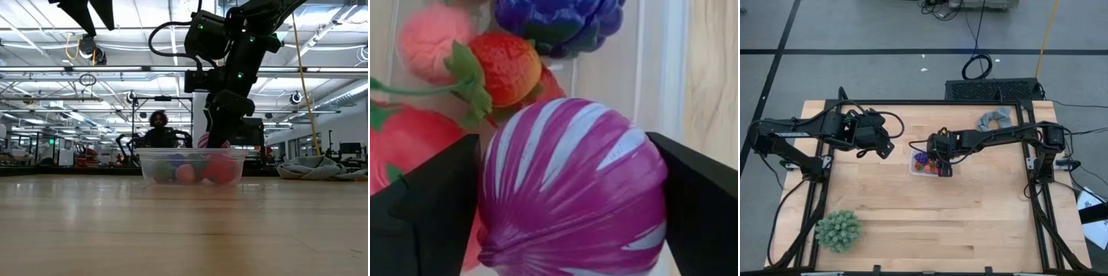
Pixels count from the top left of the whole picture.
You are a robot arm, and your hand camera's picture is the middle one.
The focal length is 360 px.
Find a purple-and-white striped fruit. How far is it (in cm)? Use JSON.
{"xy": [571, 184], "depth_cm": 7.7}
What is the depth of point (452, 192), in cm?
7.6
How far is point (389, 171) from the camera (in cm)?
10.5
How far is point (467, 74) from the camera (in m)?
0.115
